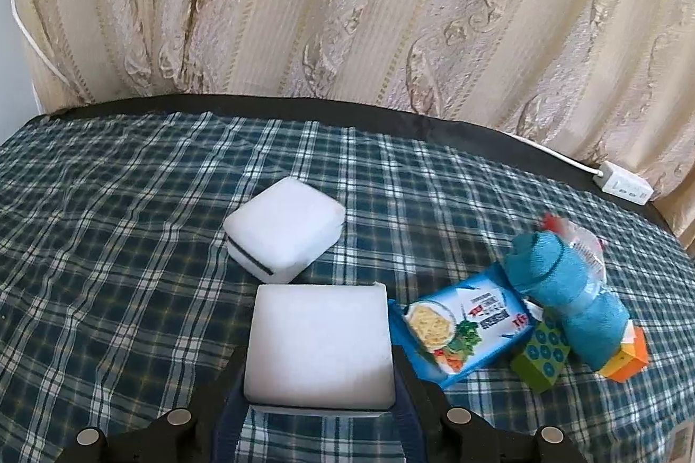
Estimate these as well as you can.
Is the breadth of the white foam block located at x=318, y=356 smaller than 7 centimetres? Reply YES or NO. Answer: YES.
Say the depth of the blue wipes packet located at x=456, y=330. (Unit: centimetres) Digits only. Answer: 15
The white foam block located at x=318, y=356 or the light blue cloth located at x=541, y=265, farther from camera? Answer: light blue cloth
